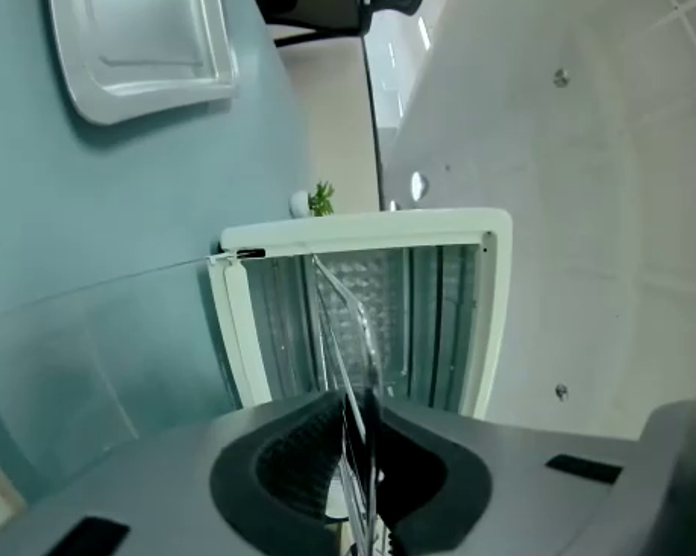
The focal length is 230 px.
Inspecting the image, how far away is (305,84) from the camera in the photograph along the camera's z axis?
70.4 cm

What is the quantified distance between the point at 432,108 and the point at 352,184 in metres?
3.717

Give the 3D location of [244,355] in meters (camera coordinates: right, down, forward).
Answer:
(-0.093, 0.071, 0.191)

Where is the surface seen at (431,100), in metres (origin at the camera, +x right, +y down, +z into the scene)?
(1.336, -2.806, 3.010)

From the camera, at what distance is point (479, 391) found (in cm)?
20.1

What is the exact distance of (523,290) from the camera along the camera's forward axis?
9.807 ft

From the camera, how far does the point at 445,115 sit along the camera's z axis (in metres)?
3.273

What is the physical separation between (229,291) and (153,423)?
0.111 metres

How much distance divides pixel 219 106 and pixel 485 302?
13.00 inches

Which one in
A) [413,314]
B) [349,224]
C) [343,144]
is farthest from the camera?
[343,144]

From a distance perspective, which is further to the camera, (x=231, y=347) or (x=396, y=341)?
(x=396, y=341)

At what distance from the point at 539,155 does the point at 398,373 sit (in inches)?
139.22

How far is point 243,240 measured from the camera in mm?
176

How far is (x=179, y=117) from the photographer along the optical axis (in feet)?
0.439

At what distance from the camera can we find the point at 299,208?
47.7 centimetres

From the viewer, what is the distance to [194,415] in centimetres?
13.5

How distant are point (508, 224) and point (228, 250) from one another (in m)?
0.237

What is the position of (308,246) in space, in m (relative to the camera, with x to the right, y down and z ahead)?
(-0.032, -0.026, 0.181)

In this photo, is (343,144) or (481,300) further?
(343,144)

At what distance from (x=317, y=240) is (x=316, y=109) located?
2.638 ft

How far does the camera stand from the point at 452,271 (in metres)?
0.231

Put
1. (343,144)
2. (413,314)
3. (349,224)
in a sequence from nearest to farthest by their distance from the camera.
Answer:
1. (349,224)
2. (413,314)
3. (343,144)

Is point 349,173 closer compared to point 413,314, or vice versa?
point 413,314
